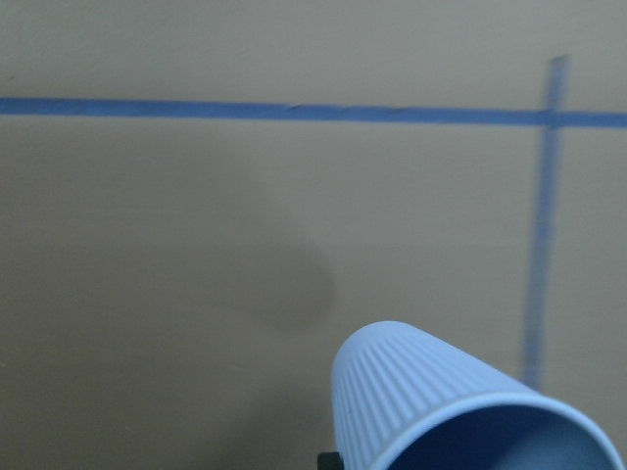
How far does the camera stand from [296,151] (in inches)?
10.92

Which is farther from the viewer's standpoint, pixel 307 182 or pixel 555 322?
pixel 555 322

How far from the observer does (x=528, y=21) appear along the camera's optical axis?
283mm

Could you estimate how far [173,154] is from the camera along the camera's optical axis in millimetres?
271

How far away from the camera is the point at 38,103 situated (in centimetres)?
26.2

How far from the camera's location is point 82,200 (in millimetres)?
269

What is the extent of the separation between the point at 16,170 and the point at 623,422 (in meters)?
0.423

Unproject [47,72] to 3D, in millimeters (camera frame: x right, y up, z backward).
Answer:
(-153, 95, -261)

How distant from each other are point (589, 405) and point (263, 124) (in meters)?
0.285

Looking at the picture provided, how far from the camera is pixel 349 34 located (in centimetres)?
27.4

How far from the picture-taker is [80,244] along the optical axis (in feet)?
0.888

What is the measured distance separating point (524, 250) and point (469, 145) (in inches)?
3.02

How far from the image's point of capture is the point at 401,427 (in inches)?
6.29

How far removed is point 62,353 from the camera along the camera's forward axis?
275mm

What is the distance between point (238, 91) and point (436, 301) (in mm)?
179

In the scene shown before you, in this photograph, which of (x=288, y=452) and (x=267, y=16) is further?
(x=288, y=452)

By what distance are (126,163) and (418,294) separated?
19.6cm

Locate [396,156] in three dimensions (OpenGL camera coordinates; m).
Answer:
(0.051, 0.051, -0.283)

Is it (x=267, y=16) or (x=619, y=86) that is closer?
(x=267, y=16)

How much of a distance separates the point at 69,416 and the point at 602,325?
34.7 centimetres

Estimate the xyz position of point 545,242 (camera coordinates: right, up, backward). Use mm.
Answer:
(150, -3, -295)
